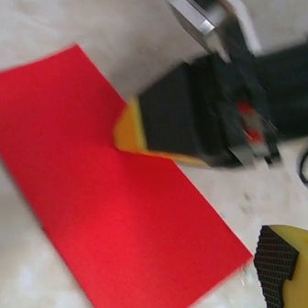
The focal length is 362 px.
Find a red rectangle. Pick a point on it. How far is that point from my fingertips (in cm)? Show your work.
Where the fingertips would meet: pixel (114, 241), depth ≈ 9.4 cm
Red rectangle: pixel (99, 208), depth ≈ 23.4 cm
Forward = object depth − fingertip depth = 23.4 − 9.4 = 14.0 cm
Right of the fingertips ≈ -0.8 cm
Down from the fingertips ≈ 3.0 cm
Total distance = √(forward² + right² + down²) = √(14.0² + (-0.8)² + 3.0²) = 14.3 cm
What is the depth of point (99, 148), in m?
0.25
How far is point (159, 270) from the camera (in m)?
0.23
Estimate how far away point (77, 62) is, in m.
0.27
